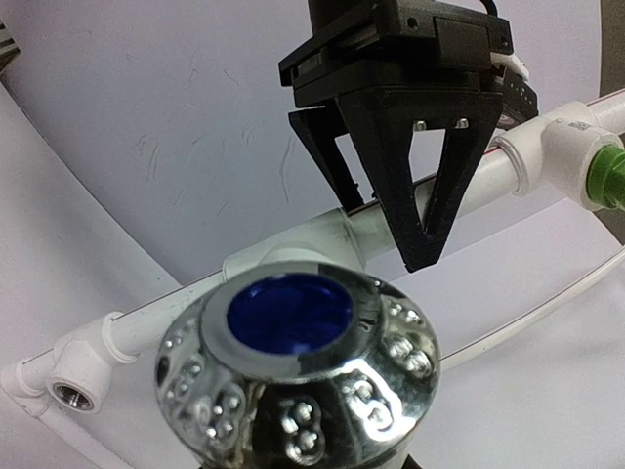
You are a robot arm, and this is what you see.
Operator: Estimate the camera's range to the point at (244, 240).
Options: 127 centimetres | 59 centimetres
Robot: 59 centimetres
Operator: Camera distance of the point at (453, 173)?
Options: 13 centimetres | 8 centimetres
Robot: 13 centimetres
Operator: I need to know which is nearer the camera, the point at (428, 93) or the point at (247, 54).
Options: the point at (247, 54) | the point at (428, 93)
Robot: the point at (428, 93)
